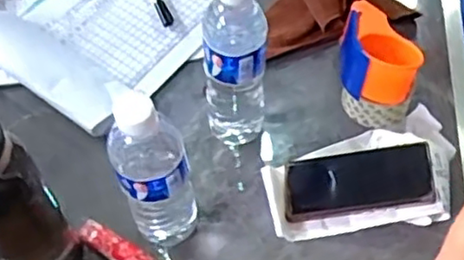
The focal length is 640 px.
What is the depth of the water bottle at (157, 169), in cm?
60.6
